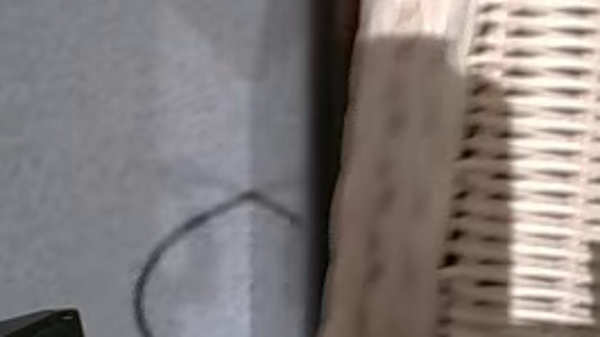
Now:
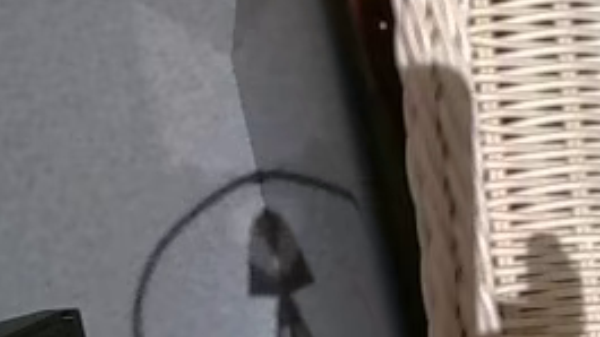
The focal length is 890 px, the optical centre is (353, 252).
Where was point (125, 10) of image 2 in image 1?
[153, 13]
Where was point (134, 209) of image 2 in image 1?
[115, 223]
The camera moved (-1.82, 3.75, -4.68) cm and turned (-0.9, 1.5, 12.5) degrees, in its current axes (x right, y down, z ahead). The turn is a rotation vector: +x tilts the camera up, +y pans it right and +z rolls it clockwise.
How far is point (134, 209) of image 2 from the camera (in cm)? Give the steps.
Match in image 1: (115, 223)
Lens distortion: small
Corrected for the turn = (115, 223) rotated by (0.9, -1.5, -12.5) degrees = (88, 264)
Parallax in y = 264 - 209 = 55 px
Pixels from centre = 264 - 252 = 12 px
Depth = (focal length · move down - pixels from centre · move ahead) / parallax = (890 · 3.75 - 12 · (-4.68)) / 55 = (3337.5 - (-56.16)) / 55 = 3393.66 / 55 = 61.7 cm
